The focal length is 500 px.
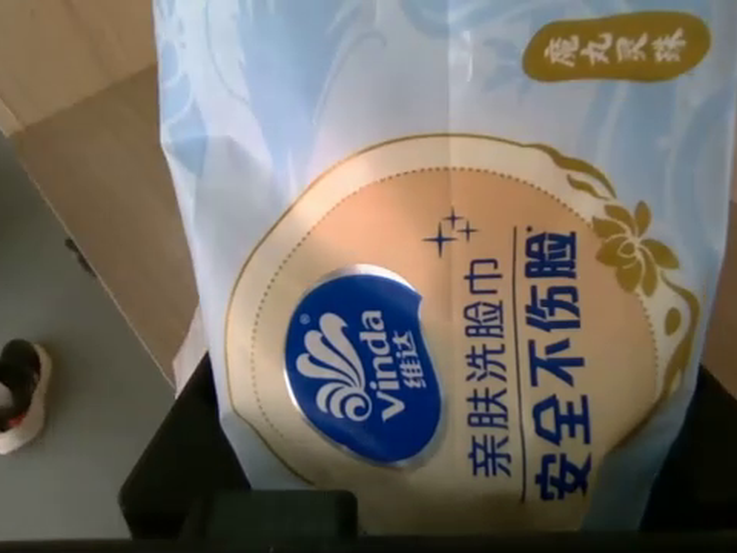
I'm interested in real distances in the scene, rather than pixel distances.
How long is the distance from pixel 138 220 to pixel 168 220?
0.03 metres

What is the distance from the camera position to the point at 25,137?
2.012ft

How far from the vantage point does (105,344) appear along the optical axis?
1270 mm

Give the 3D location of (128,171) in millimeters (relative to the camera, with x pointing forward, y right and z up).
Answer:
(560, -265, 116)

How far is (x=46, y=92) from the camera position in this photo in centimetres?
61.7

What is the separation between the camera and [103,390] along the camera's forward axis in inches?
46.85

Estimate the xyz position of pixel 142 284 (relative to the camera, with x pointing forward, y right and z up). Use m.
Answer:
(0.468, -0.209, -0.008)

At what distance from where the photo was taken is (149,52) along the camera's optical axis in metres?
0.66

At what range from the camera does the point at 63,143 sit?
59.8 cm

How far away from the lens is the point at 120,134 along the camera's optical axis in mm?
599

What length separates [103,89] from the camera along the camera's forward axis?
65.5 cm

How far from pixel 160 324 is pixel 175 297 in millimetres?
29

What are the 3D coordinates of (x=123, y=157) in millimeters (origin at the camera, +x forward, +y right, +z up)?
(574, -277, 135)

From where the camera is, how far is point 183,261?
1.573 ft
